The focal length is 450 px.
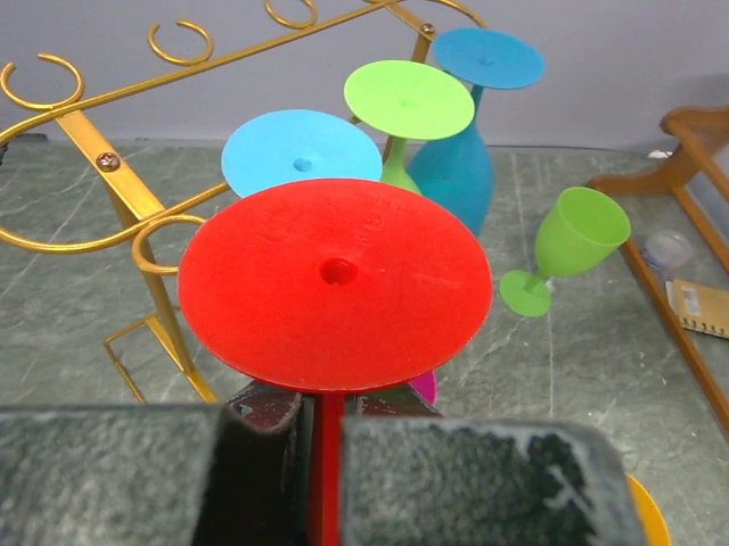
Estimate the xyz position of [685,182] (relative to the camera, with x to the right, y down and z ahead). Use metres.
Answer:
(0.549, -0.160, 0.753)

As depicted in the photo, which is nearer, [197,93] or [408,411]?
[408,411]

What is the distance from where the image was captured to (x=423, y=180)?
0.35 m

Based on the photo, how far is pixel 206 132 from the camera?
0.68 metres

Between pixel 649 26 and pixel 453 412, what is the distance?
0.61 meters

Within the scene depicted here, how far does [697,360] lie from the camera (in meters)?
0.57

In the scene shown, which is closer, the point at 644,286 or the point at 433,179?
the point at 433,179

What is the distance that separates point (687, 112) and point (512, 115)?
0.24 m

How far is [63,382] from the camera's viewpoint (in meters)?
0.46

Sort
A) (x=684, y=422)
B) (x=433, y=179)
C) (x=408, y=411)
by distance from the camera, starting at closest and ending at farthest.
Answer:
(x=408, y=411)
(x=433, y=179)
(x=684, y=422)

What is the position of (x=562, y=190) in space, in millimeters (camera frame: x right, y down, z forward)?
(335, -144, 748)

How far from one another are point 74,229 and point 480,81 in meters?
0.52

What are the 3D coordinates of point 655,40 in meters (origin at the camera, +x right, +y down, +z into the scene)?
(0.436, -0.352, 0.658)

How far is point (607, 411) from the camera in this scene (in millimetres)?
536

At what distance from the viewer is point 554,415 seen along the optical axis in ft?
1.72

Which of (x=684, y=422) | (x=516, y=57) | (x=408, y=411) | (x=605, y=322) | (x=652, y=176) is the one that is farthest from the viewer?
(x=652, y=176)

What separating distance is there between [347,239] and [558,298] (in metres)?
0.57

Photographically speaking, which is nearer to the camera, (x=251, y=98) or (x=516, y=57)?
(x=516, y=57)

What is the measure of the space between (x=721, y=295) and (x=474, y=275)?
0.74 m

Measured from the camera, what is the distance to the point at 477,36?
30.4cm

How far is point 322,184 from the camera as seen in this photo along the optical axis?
0.13 m

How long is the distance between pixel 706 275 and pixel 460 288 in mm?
767

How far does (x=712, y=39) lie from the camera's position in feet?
2.19
